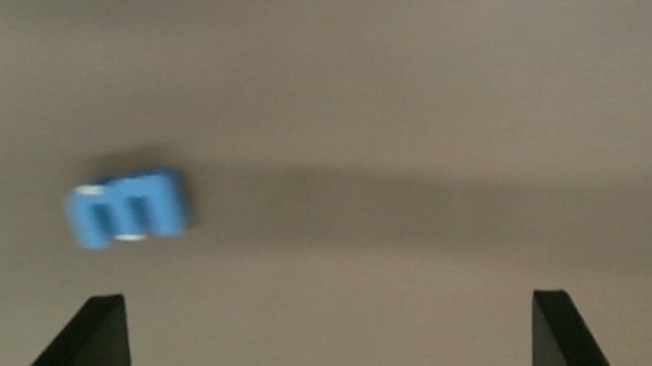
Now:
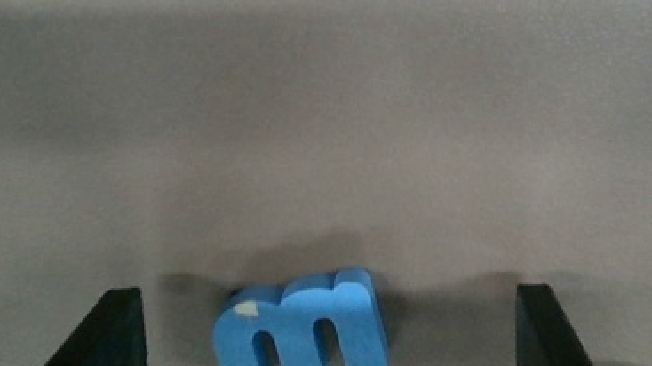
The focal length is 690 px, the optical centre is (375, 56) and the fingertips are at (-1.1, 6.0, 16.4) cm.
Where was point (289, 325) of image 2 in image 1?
[116, 200]
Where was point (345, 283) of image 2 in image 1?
[154, 175]
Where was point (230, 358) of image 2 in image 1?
[76, 219]
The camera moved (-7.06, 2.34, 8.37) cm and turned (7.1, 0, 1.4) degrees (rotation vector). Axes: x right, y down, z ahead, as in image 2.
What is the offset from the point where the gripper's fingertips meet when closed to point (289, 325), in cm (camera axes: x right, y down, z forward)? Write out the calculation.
In image 1: (116, 200)
Lens distortion: small
Corrected for the turn = (116, 200) rotated by (-7.1, 0, -1.4) degrees = (112, 299)
Parallax in x = 112 - 289 = -177 px
Pixels from centre = 112 - 375 = -263 px
Depth = (focal length * move right - pixels from centre * move ahead) / parallax = (690 * (-7.06) - (-263) * 8.37) / (-177) = (-4871.4 - (-2201.31)) / (-177) = -2670.09 / (-177) = 15.1 cm
Right of the camera = (x - centre x) * depth / focal length = (289 - 375) * 15.1 / 690 = -1.9 cm
Down from the camera = (y - centre y) * depth / focal length = (325 - 56) * 15.1 / 690 = 5.9 cm
From the fingertips = (right, down, depth) - fingertips = (-1.9, 5.9, 15.1) - (-1.1, 6.0, 16.4) = (-0.8, -0.1, -1.3) cm
Between the fingers? yes
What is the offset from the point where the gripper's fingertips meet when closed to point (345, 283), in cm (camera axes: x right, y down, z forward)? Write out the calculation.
In image 1: (154, 175)
Lens distortion: small
Corrected for the turn = (154, 175) rotated by (-7.1, 0, -1.4) degrees = (151, 271)
Parallax in x = 151 - 345 = -194 px
Pixels from centre = 151 - 375 = -224 px
Depth = (focal length * move right - pixels from centre * move ahead) / parallax = (690 * (-7.06) - (-224) * 8.37) / (-194) = (-4871.4 - (-1874.88)) / (-194) = -2996.52 / (-194) = 15.4 cm
Right of the camera = (x - centre x) * depth / focal length = (345 - 375) * 15.4 / 690 = -0.7 cm
Down from the camera = (y - centre y) * depth / focal length = (283 - 56) * 15.4 / 690 = 5.1 cm
From the fingertips = (right, down, depth) - fingertips = (-0.7, 5.1, 15.4) - (-1.1, 6.0, 16.4) = (0.4, -0.9, -1.0) cm
Between the fingers? yes
